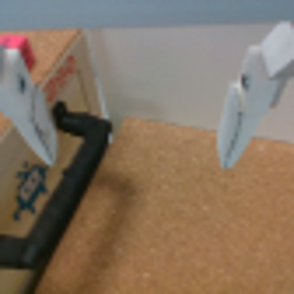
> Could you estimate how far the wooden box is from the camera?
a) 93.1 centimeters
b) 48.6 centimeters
b
